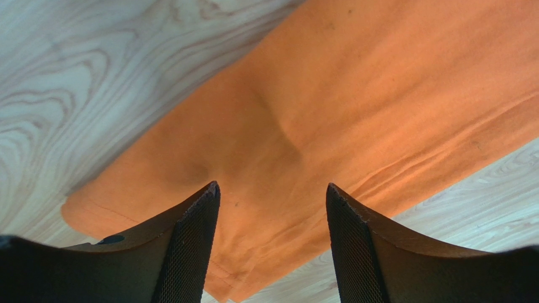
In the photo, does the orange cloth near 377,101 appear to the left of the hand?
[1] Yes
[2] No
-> 2
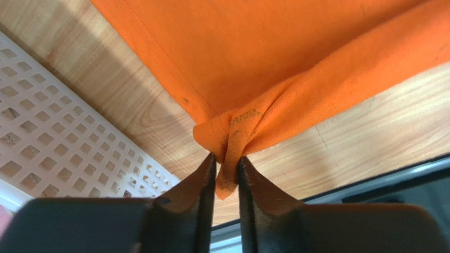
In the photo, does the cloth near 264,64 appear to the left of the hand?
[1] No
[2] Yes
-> 1
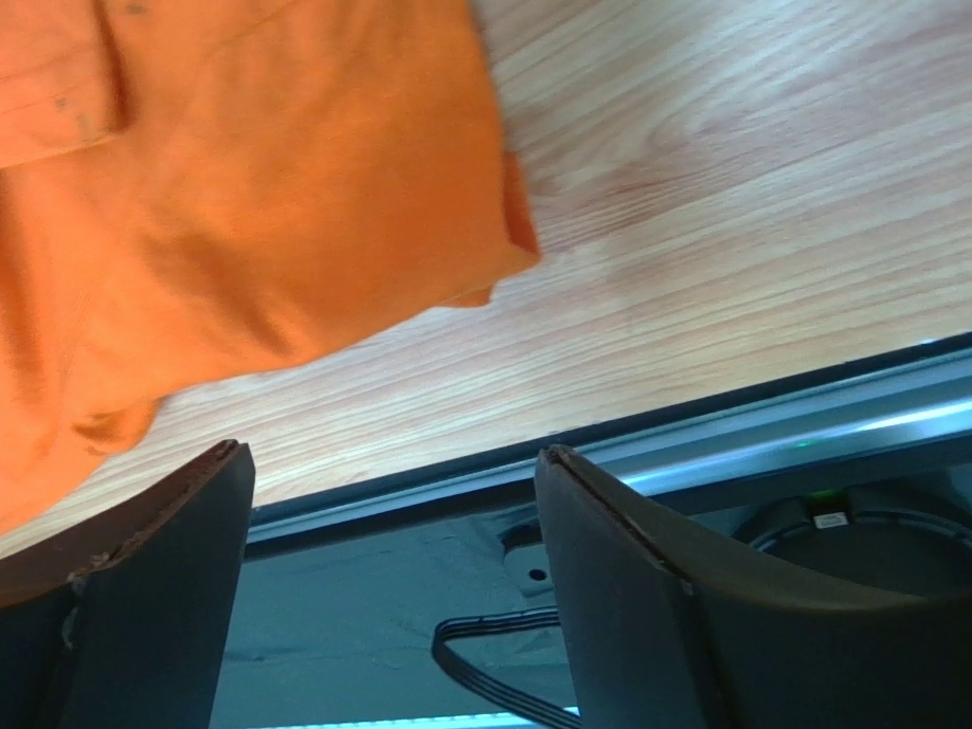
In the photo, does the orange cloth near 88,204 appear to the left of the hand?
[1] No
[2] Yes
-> 2
